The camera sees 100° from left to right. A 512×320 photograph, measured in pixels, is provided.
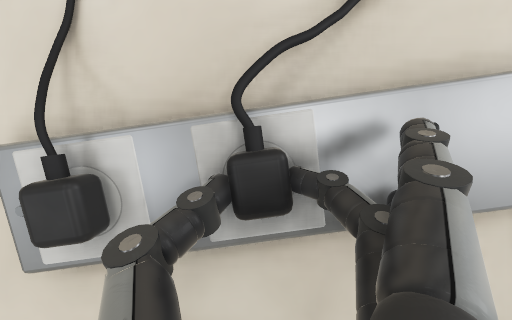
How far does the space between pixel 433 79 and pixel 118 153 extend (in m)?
0.23

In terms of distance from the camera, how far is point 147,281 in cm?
7.0

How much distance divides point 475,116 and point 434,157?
0.11m

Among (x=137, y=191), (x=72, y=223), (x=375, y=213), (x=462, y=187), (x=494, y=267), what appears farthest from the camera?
(x=494, y=267)

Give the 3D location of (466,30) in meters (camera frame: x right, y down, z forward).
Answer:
(0.149, -0.092, 0.153)

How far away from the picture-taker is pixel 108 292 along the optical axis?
2.71 inches

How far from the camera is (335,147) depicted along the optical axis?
0.14 meters

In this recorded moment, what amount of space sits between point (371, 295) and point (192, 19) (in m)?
0.18

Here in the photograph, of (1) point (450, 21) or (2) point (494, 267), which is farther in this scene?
(2) point (494, 267)

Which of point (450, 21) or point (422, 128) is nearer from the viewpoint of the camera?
point (422, 128)

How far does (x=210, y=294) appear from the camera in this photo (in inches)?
7.00

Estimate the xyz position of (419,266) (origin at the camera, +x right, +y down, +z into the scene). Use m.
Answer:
(0.032, 0.021, 0.042)

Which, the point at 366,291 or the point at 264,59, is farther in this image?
the point at 264,59

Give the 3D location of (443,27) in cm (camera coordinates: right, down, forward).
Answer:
(13.3, -9.4, 15.3)

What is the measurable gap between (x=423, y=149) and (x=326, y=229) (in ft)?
0.29

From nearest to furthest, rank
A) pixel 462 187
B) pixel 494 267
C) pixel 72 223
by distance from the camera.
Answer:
pixel 462 187 → pixel 72 223 → pixel 494 267

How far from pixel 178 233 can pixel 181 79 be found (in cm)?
11.2

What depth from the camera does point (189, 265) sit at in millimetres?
174

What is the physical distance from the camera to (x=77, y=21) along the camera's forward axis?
0.497 ft

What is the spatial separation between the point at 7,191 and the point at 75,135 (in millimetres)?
62

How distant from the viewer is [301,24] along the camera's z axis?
15.2 cm

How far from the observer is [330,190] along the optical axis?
0.350ft

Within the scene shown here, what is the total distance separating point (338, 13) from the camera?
13.5 centimetres
